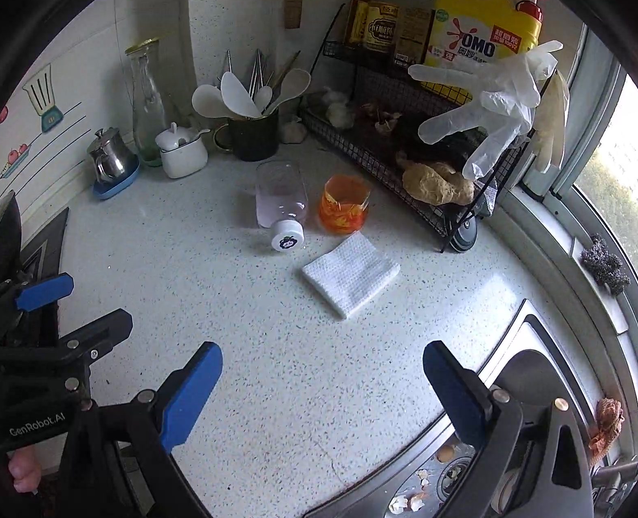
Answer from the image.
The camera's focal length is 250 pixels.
- Find the speckled countertop and give the pixel.
= (282, 381)
- Compare the depth of the tipped plastic bottle and pixel (313, 369); which is closer to the camera?
= pixel (313, 369)
- Find the depth of pixel (216, 252). (Unit: inches) Roughly is fine. Just the number.
= 12
- Is there a folded white tissue in this image? Yes or no?
= Yes.
